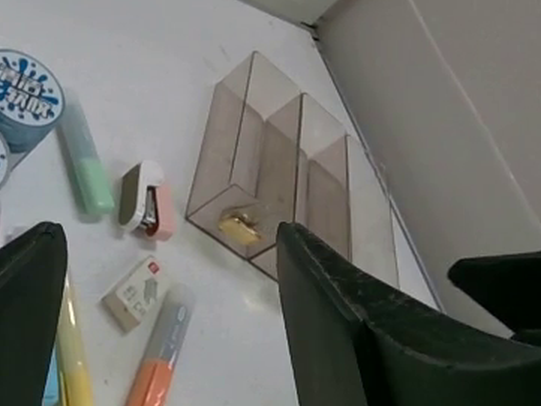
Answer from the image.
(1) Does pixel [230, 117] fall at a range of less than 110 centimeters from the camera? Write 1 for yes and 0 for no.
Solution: 1
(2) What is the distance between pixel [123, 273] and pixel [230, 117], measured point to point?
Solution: 21.9 centimeters
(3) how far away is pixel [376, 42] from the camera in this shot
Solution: 97.6 centimeters
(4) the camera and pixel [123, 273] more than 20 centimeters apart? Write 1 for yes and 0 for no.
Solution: 1
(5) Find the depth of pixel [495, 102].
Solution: 86.0 centimeters
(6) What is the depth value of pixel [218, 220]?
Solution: 52.3 centimeters
